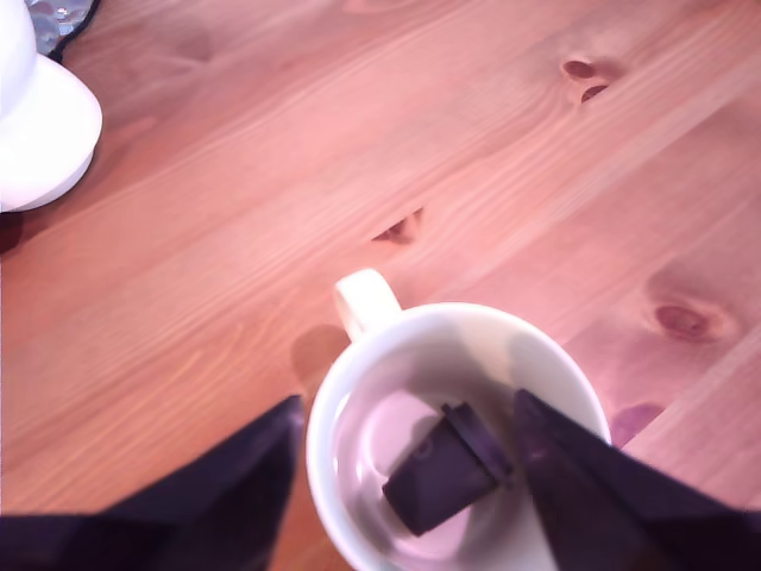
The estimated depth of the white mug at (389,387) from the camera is 20.0 centimetres.
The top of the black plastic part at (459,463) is 4.3 centimetres above the table.
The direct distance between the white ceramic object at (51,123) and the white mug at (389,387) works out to 18.6 centimetres.
